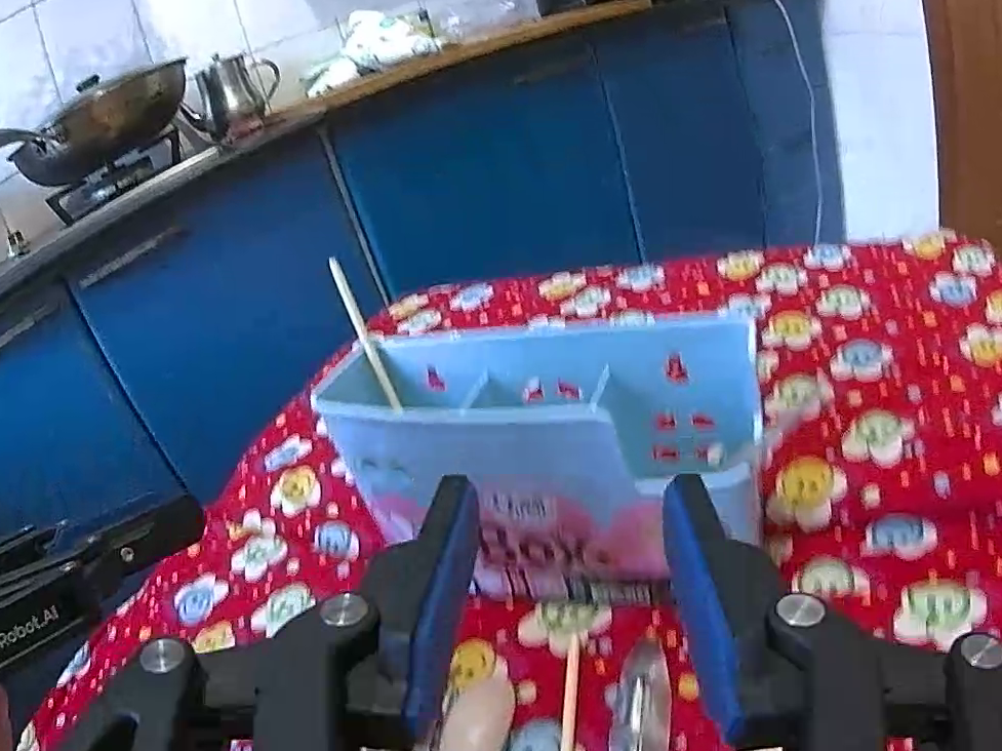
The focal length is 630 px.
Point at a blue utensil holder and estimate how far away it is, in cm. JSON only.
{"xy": [535, 442], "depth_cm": 22.8}
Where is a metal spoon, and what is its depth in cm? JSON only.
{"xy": [635, 719], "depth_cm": 20.8}
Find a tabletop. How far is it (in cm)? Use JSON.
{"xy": [925, 401], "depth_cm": 31.3}
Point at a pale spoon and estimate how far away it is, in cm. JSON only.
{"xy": [469, 740], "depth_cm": 20.9}
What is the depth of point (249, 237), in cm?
70.9
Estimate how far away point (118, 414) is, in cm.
64.1
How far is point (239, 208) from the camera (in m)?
0.69
